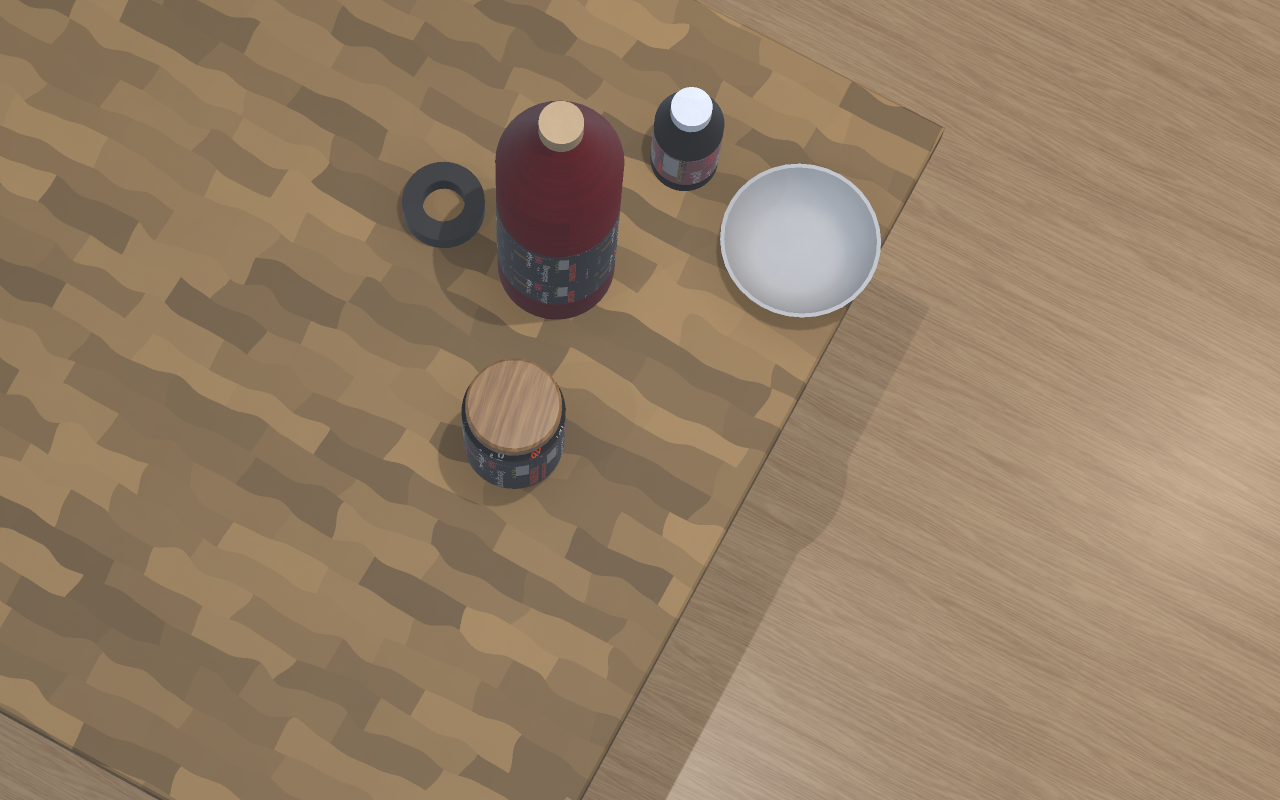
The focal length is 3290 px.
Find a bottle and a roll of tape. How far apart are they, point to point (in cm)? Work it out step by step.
Bottle: pixel (686, 139), depth ≈ 239.5 cm
Roll of tape: pixel (443, 180), depth ≈ 245.9 cm
Offset in the image plane ≈ 18.2 cm
Depth offset = 245.9 - 239.5 = 6.4 cm
Distance = √(offset in the image plane² + depth offset²) = √(18.2² + 6.4²) = 19.3 cm
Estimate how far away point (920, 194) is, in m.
3.290
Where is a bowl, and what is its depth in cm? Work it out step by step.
Position in the image: (800, 240)
Edge pixels: (720, 240), (880, 240)
Span in pixels = 880 - 720 = 160 px
True span ≈ 11.9 cm
Distance = focal length · true span / span in pixels = 3290 · 11.9 / 160 = 244.7 cm
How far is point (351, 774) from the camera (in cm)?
236.2
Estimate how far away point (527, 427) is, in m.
2.320
